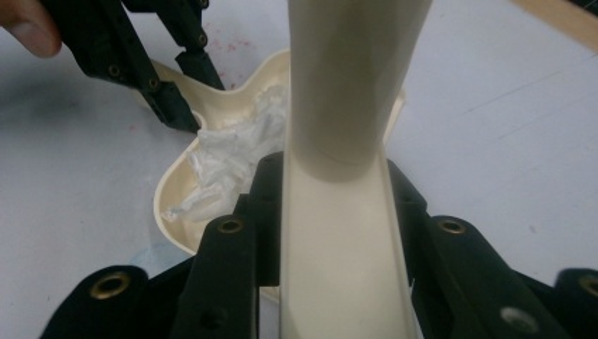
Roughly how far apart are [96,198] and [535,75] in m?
0.344

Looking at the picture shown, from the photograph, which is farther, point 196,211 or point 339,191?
point 196,211

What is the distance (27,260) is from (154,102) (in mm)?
111

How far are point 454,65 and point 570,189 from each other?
0.418 ft

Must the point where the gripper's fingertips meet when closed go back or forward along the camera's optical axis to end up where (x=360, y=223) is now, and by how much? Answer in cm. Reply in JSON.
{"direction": "back", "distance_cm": 3.5}

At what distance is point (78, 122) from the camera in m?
0.221

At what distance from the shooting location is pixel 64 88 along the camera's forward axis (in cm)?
23.9

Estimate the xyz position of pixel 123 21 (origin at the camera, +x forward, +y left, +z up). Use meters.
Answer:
(0.149, 0.086, 0.072)

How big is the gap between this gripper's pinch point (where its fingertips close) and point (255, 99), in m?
0.125

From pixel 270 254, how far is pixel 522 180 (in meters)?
0.196

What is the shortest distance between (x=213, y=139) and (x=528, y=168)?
0.205 metres

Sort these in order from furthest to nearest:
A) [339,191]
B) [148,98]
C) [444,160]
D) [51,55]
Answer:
[444,160], [148,98], [51,55], [339,191]

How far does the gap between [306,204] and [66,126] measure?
222mm

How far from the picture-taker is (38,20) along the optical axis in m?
0.131

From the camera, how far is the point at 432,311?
67 millimetres

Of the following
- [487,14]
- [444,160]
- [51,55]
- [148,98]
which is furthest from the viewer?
[487,14]

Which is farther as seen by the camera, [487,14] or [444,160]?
[487,14]

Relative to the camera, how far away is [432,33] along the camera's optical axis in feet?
0.937

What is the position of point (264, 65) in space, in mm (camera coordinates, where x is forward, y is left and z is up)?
(220, 24, 74)

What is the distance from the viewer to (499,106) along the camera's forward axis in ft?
0.770

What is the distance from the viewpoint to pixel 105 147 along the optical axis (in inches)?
8.24

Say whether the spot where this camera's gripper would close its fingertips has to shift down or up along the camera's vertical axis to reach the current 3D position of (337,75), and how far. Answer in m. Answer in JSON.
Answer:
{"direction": "up", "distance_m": 0.026}

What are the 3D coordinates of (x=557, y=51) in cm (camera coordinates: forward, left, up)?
(27.3, -23.2, 10.5)

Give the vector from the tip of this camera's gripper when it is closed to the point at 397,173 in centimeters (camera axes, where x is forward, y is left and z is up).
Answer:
(-1.9, -2.1, 0.5)

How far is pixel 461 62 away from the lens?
26.3 centimetres

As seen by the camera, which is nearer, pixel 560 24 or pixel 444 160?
pixel 444 160

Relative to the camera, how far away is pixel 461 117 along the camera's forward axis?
8.95 inches
